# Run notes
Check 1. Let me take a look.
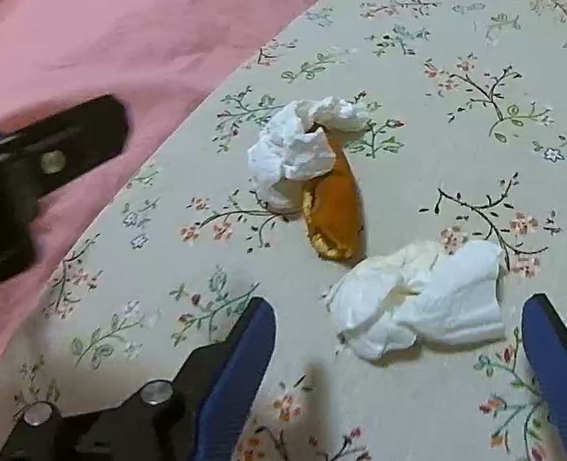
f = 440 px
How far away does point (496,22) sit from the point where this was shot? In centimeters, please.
~24.3 cm
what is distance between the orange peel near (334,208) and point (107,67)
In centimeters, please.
~22.4 cm
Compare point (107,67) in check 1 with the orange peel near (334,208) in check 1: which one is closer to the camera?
The orange peel near (334,208) in check 1
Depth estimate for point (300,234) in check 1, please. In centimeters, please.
~19.4 cm
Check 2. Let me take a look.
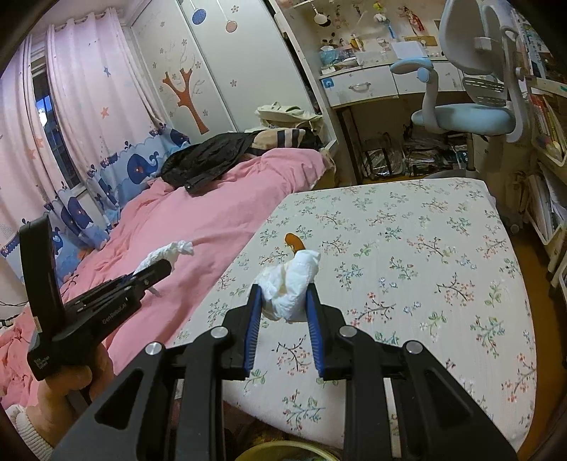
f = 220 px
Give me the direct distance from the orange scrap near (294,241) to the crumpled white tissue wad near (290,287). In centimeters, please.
~27.2 cm
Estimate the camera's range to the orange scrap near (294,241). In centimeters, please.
~39.4 cm
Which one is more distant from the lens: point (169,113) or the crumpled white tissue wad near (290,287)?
Point (169,113)
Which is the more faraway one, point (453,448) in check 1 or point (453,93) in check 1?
Point (453,93) in check 1
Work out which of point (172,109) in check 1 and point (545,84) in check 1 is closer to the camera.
Point (545,84) in check 1
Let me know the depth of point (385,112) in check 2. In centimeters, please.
~134.7 cm
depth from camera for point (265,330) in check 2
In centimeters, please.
~27.5 cm
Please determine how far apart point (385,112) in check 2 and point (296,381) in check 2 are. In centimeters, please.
~179.1 cm
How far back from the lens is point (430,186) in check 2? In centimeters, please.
~38.9 cm
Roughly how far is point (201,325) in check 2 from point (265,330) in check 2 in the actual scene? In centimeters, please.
~11.9 cm
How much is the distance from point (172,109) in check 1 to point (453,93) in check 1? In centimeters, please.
~18.5 cm
